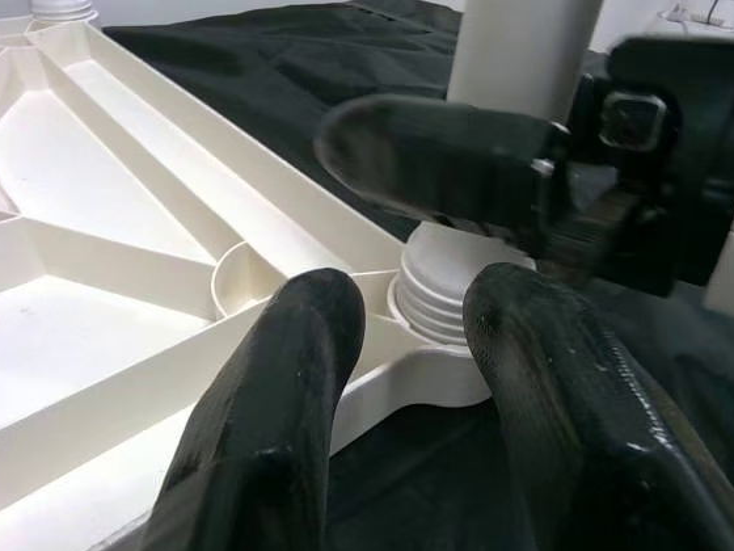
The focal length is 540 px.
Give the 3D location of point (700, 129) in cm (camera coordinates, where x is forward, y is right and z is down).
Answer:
(10.9, 7.0, -3.1)

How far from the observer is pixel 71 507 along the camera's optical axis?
137 mm

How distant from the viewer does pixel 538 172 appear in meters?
0.106

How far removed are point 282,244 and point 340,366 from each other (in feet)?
0.469

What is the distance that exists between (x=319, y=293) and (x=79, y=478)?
104 mm

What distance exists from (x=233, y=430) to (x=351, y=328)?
0.034 metres

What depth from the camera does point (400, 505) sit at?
17.9 cm

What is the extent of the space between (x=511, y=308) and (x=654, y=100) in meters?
0.068

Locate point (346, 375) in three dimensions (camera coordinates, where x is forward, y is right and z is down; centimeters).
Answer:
(8.9, -0.3, 1.7)

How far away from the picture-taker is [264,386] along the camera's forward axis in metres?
0.064

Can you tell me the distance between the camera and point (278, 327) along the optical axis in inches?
2.91

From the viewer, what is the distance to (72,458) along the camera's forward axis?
14.5 cm

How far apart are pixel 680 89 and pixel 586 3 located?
33mm

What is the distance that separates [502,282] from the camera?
0.288 ft

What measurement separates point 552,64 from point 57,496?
0.169m

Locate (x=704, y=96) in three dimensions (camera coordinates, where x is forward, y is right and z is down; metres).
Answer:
(0.108, 0.070, -0.037)

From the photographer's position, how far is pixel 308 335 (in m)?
0.074

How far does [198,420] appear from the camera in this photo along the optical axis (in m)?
0.065
